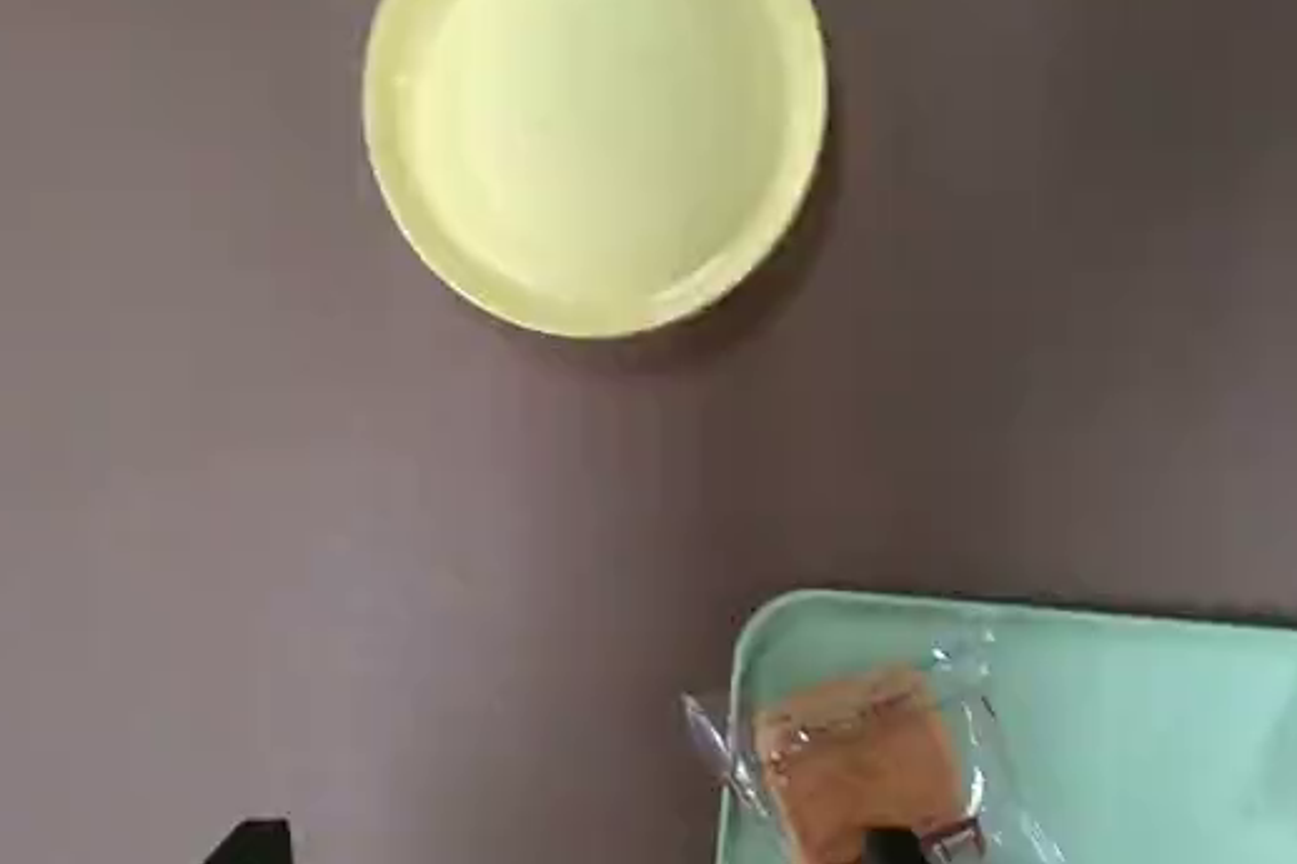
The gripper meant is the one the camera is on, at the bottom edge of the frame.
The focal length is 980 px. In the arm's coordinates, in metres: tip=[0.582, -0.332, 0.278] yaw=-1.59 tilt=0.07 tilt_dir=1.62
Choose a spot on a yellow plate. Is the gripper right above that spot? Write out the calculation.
Yellow plate: at (594, 83)
Where the gripper would land: (672, 556)
Error right in the picture ~ -0.031 m
Error up in the picture ~ 0.198 m
Picture right, in the arm's axes = (cos(yaw), sin(yaw)) = (cos(-1.59), sin(-1.59)) = (-0.019, -1.000)
Picture up, in the arm's axes = (-sin(yaw), cos(yaw)) = (1.000, -0.019)
Move = error right * picture right + error up * picture up = -0.031 * (-0.019, -1.000) + 0.198 * (1.000, -0.019) = (0.199, 0.027) m
Goal = tip + move = (0.582, -0.332) + (0.199, 0.027) = (0.781, -0.305) m
Length of the move = sqrt(0.199**2 + 0.027**2) = 0.201 m
Lined up (within 0.02 m)? 0.201 >= 0.02, so no
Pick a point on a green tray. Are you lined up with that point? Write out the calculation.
Green tray: at (1185, 755)
Where the gripper would land: (672, 556)
Error right in the picture ~ 0.223 m
Error up in the picture ~ -0.086 m
Picture right, in the arm's axes = (cos(yaw), sin(yaw)) = (cos(-1.59), sin(-1.59)) = (-0.019, -1.000)
Picture up, in the arm's axes = (-sin(yaw), cos(yaw)) = (1.000, -0.019)
Move = error right * picture right + error up * picture up = 0.223 * (-0.019, -1.000) + (-0.086) * (1.000, -0.019) = (-0.090, -0.221) m
Goal = tip + move = (0.582, -0.332) + (-0.090, -0.221) = (0.492, -0.553) m
Length of the move = sqrt((-0.090)**2 + (-0.221)**2) = 0.239 m
Lined up (within 0.02 m)? 0.239 >= 0.02, so no
